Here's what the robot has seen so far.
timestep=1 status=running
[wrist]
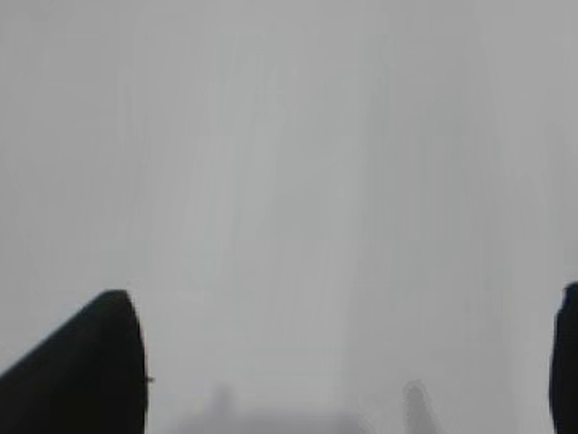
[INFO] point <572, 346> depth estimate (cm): 10.9
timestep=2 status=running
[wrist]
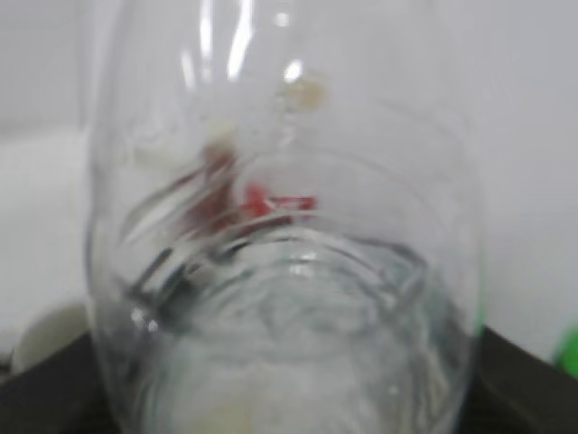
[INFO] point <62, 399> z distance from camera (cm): 6.3
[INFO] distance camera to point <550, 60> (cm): 31.1
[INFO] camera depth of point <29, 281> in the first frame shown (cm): 31.9
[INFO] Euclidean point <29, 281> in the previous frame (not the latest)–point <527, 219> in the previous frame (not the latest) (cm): 20.0
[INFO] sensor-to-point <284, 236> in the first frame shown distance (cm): 32.3
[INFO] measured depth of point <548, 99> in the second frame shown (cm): 31.7
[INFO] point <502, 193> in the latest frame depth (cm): 35.5
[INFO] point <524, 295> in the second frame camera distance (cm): 37.3
